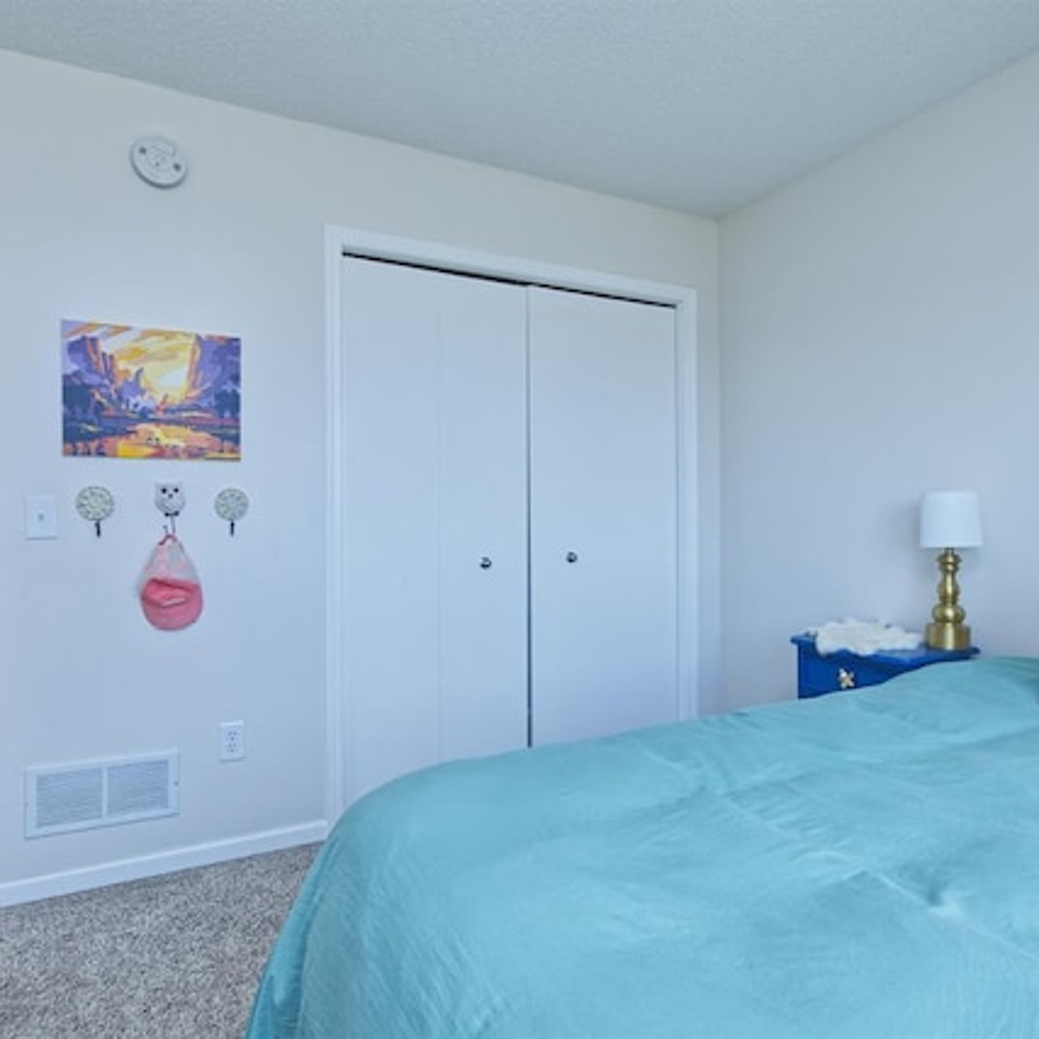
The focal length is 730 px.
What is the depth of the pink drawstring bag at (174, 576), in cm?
225.4
